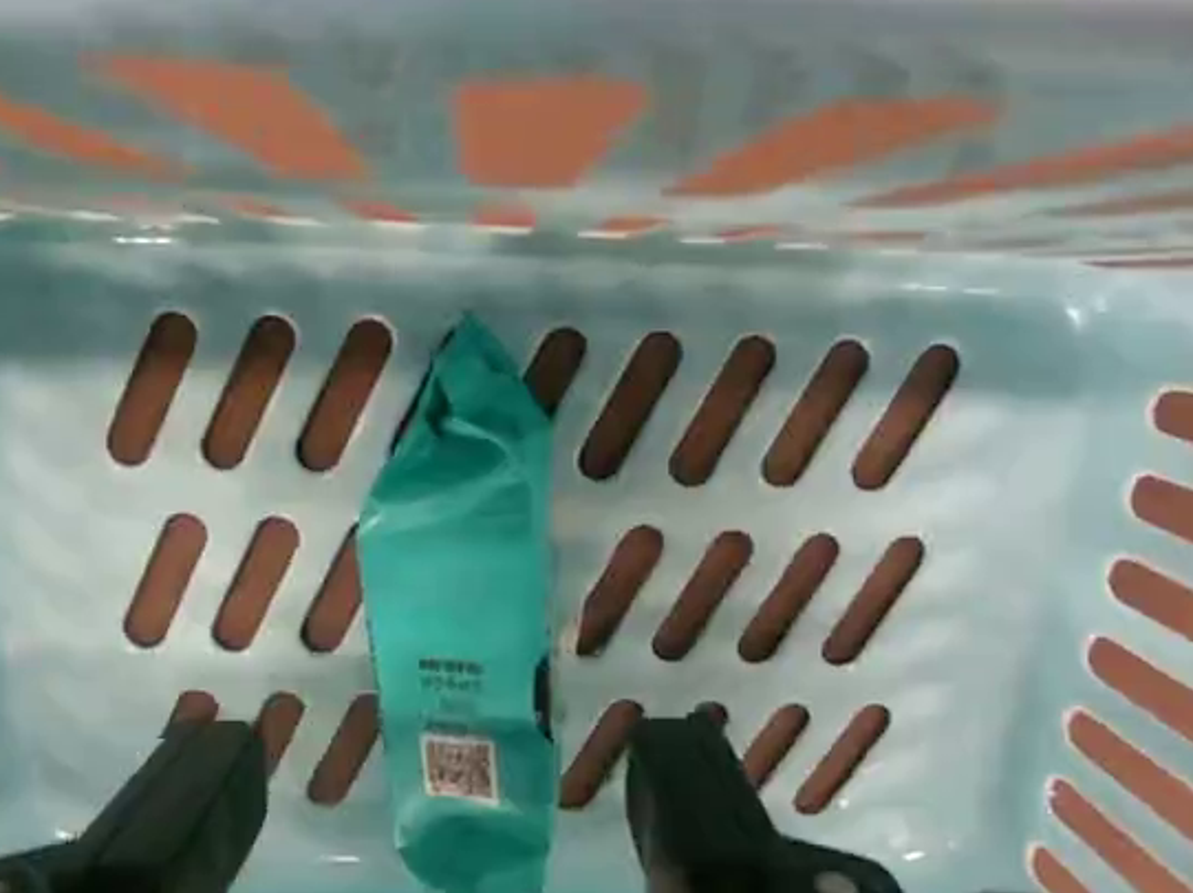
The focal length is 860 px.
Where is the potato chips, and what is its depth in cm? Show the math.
Pixel: (457, 636)
Endpoints: (368, 640), (549, 637)
Apparent span = √((549 - 368)² + (640 - 637)²) = 181 px
Physical span ≈ 3.5 cm
Depth = focal length × physical span / apparent span = 860 × 3.5 / 181 = 16.6 cm
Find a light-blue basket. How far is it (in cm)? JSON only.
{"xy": [14, 481], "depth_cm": 19.8}
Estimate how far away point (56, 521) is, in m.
0.202
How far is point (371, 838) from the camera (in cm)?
23.0
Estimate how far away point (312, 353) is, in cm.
19.3
